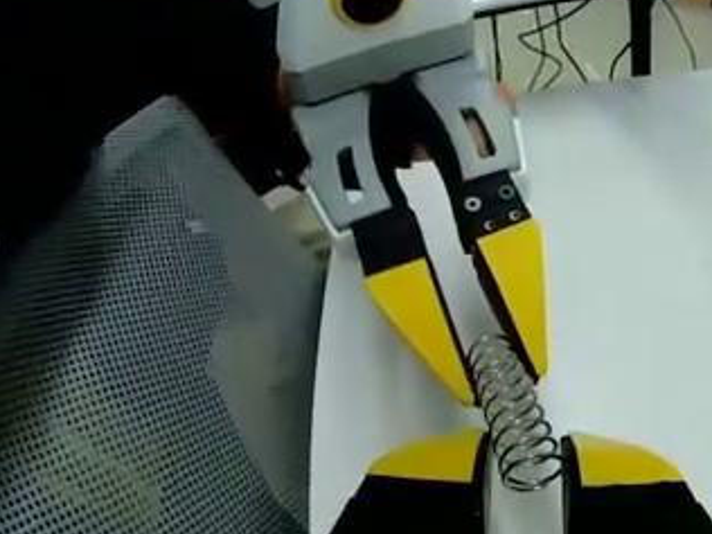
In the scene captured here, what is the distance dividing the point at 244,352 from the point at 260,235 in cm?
8.9

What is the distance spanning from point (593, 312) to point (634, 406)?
2.77 inches

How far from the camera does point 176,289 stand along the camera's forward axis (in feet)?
0.85

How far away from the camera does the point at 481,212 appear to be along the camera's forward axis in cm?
15.0

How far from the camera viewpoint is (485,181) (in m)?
0.15

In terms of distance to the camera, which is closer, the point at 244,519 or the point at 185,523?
the point at 185,523

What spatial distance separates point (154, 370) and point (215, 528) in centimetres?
8.0

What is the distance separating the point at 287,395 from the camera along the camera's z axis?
299 mm

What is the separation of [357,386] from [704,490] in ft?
0.62

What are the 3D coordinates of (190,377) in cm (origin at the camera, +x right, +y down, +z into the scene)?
(-9.1, 5.8, 24.1)

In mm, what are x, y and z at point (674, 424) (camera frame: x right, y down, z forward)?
(145, 81, 182)

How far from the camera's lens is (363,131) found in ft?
0.59

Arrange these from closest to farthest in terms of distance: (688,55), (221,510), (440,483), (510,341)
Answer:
(440,483) < (510,341) < (221,510) < (688,55)

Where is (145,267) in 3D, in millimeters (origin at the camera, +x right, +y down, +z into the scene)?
(-119, 2, 248)

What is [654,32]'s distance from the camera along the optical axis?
2871mm

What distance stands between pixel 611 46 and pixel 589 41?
23.2 cm

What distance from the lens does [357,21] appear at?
0.15 meters

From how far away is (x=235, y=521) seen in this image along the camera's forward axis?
0.701 feet

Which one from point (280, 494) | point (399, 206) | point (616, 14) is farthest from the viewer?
point (616, 14)

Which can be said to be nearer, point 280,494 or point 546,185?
point 280,494

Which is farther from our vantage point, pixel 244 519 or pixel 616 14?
pixel 616 14

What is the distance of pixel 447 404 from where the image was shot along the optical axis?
24.2cm

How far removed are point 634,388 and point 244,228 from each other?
262 mm
